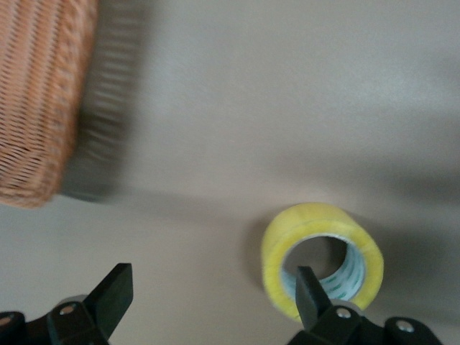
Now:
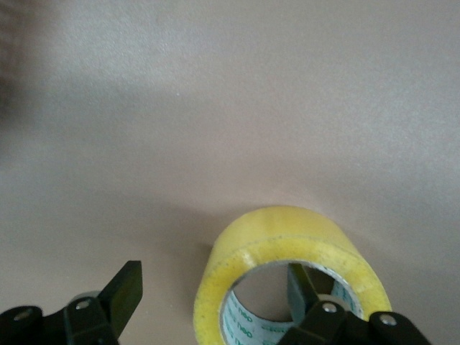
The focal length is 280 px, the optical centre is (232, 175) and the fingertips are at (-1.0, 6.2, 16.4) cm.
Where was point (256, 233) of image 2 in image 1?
[295, 220]
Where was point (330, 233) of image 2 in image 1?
[340, 215]
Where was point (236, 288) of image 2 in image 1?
[288, 255]
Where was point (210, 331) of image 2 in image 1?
[275, 285]
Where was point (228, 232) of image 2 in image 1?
[277, 221]
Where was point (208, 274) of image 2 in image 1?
[269, 249]
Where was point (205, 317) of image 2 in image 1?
[271, 276]
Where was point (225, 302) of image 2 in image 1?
[282, 265]
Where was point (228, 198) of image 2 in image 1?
[272, 201]
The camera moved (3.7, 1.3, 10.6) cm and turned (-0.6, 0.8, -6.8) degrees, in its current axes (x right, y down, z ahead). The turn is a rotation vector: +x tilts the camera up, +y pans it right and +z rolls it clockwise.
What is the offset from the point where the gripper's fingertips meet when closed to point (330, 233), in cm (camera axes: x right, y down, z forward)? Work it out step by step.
Match in image 1: (340, 215)
Lens distortion: small
Corrected for the turn = (340, 215) rotated by (0.6, -0.8, 6.8) degrees = (330, 224)
Disparity in y = 224 - 233 = -9 px, too small to triangulate
Depth by eye ≈ 15.7 cm
Right of the camera = (x - centre x) * depth / focal length = (330 - 232) * 15.7 / 280 = 5.5 cm
Down from the camera = (y - centre y) * depth / focal length = (233 - 175) * 15.7 / 280 = 3.3 cm
From the fingertips = (right, down, depth) - fingertips = (5.5, 3.3, 15.7) - (-1.0, 6.2, 16.4) = (6.5, -2.9, -0.7) cm
Between the fingers? no
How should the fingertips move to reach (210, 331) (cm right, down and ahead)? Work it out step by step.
Match in image 1: (275, 285)
Lens distortion: small
Corrected for the turn = (275, 285) rotated by (0.6, -0.8, 6.8) degrees = (258, 286)
Disparity in x = 258 - 210 = 48 px
Pixels from centre = 258 - 232 = 26 px
Depth = (focal length * move right - pixels from centre * move ahead) / disparity = (280 * 3.7 - 26 * 10.6) / 48 = (1036 - 275.6) / 48 = 760.4 / 48 = 15.8 cm
Right of the camera = (x - centre x) * depth / focal length = (210 - 232) * 15.8 / 280 = -1.2 cm
Down from the camera = (y - centre y) * depth / focal length = (331 - 175) * 15.8 / 280 = 8.8 cm
From the fingertips = (right, down, depth) - fingertips = (-1.2, 8.8, 15.8) - (-1.0, 6.2, 16.4) = (-0.2, 2.6, -0.6) cm
Between the fingers? no
